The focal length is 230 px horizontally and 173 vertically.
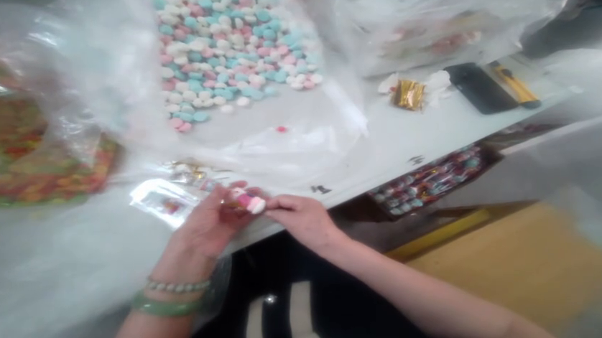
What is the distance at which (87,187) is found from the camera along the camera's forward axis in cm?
39.4

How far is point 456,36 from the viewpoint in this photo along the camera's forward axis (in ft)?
1.408

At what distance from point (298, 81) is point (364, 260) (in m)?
0.442

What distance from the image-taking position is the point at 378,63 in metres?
0.460

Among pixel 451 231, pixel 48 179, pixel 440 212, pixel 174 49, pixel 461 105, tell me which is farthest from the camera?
pixel 440 212

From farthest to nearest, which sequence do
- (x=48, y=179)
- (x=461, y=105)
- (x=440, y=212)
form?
1. (x=440, y=212)
2. (x=461, y=105)
3. (x=48, y=179)

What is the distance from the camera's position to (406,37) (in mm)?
442

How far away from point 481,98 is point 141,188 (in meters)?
0.703

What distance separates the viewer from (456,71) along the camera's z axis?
0.483 m

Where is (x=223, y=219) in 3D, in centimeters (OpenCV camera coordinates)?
(-11.5, 9.9, 34.7)

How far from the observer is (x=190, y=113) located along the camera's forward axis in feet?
1.457

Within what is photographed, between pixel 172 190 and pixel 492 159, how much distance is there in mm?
850

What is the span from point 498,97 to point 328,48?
378mm

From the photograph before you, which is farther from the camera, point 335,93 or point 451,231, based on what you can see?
point 451,231

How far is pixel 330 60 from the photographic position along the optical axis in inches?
18.32

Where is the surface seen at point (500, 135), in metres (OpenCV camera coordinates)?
(0.590, -0.131, 0.686)

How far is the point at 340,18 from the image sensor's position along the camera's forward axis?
1.459 ft

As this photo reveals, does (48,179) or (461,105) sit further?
(461,105)

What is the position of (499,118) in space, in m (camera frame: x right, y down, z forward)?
(0.400, -0.136, 0.464)

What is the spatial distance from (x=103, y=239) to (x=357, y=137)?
0.443m

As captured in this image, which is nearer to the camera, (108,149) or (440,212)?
(108,149)

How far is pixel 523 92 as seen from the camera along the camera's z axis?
1.542ft

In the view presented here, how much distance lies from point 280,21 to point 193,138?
37.4 centimetres
